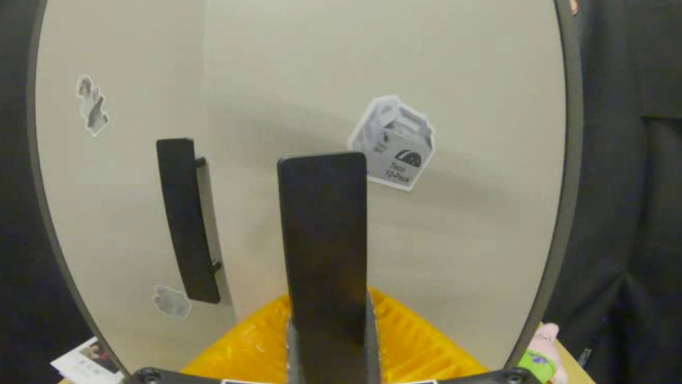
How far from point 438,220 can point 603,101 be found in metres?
0.91

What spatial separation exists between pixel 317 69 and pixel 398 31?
0.05m

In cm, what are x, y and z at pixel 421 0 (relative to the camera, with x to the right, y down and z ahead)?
(4.7, -12.3, 15.4)

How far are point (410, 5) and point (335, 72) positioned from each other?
6.6 cm

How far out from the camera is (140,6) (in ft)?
0.50

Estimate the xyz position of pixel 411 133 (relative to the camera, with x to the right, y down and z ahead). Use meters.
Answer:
(0.038, -0.035, 0.171)

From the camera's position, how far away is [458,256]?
0.20 metres

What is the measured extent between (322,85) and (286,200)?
68mm

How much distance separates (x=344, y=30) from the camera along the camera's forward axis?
150mm

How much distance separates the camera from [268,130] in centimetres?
15.3

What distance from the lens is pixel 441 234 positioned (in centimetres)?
19.0

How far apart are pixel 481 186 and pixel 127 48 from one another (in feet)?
0.81

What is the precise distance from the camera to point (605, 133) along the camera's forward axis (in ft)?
2.32

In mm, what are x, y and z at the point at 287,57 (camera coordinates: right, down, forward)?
(-26, -75, 148)

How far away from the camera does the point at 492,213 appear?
0.621 ft

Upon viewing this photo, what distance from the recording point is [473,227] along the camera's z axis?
191mm

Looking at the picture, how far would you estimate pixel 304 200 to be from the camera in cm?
13.7
